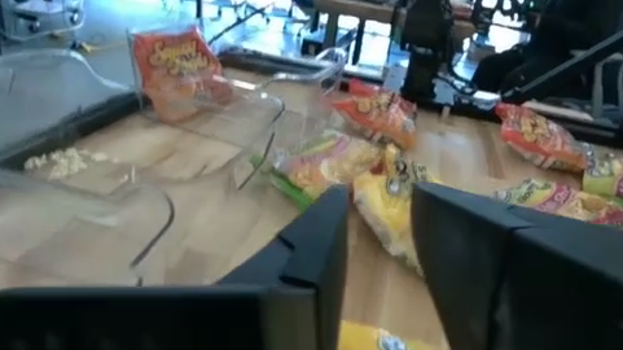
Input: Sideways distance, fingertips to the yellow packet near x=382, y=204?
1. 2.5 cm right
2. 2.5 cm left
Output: 1. 2.5 cm right
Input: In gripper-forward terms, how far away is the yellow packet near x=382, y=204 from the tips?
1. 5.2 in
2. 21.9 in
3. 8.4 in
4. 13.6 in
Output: 3. 8.4 in
